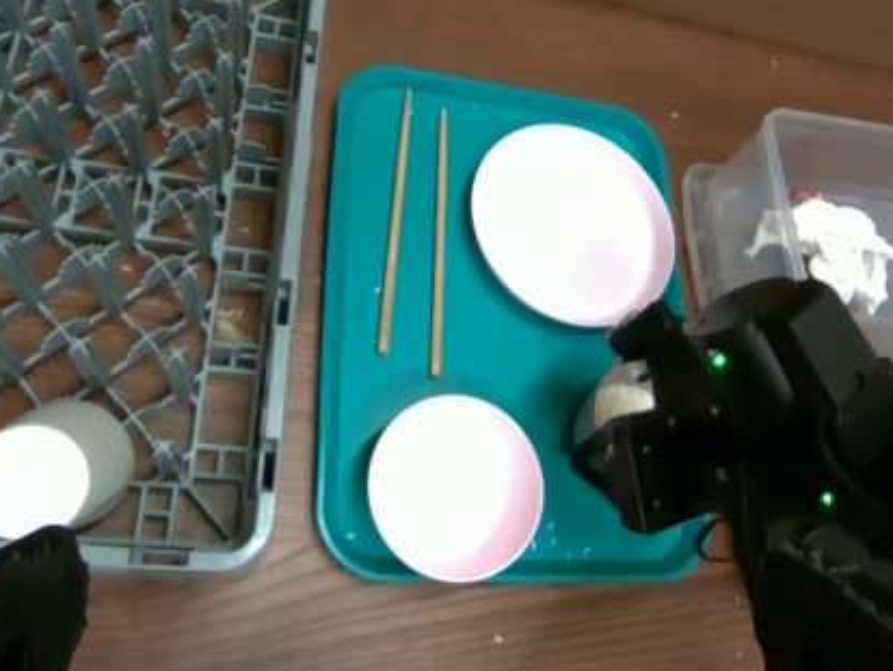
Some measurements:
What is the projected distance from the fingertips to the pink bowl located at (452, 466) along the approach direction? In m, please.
0.318
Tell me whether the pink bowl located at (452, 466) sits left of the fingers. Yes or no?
no
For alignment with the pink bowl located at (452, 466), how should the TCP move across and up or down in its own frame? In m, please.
right by 0.020, then down by 0.233
